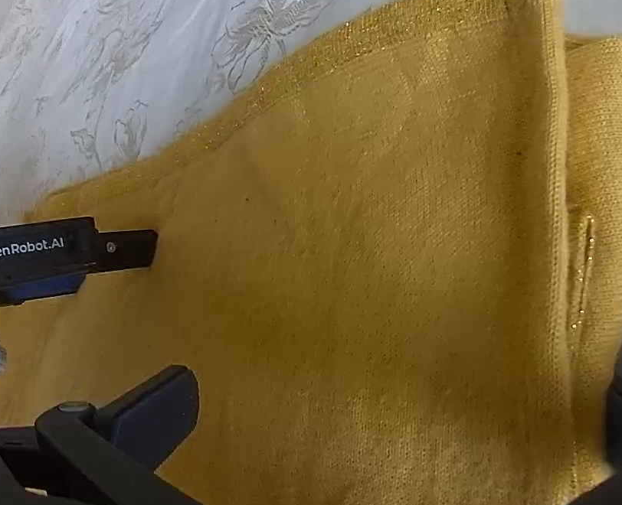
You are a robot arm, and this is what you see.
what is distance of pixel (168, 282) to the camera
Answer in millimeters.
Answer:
227 millimeters
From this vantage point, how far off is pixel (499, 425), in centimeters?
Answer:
11 centimeters
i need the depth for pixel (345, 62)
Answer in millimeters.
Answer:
178 millimeters
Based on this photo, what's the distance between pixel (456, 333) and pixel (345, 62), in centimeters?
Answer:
10 centimeters
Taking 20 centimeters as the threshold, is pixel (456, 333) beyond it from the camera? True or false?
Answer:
false
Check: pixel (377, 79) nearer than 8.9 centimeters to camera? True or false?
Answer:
false
